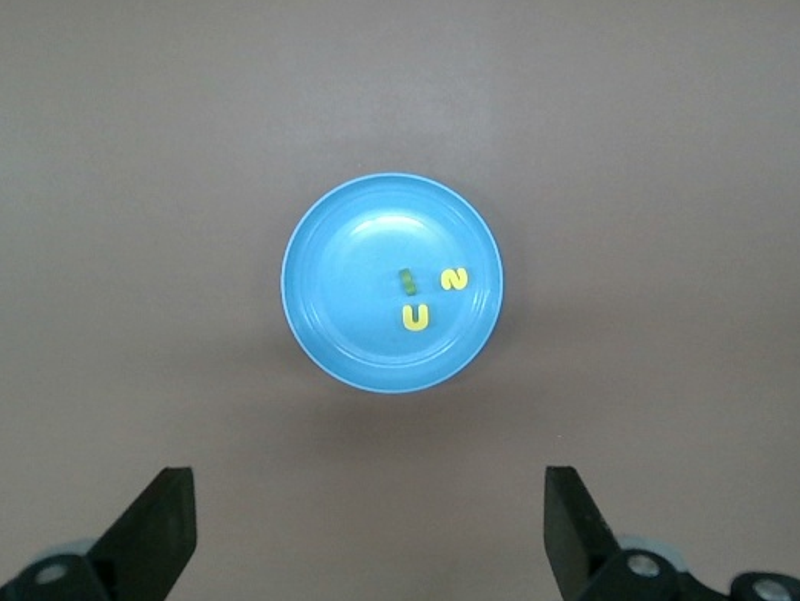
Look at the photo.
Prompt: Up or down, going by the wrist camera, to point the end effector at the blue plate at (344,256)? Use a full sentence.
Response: To point straight at the blue plate at (344,256), the robot's hand shifts in its camera picture up.

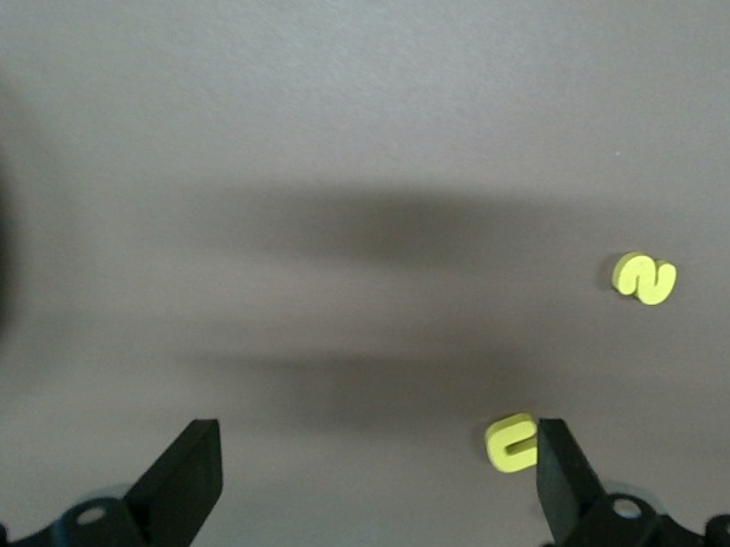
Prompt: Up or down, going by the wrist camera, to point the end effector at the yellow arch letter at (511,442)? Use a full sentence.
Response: To point straight at the yellow arch letter at (511,442), the robot's hand shifts in its camera picture down.

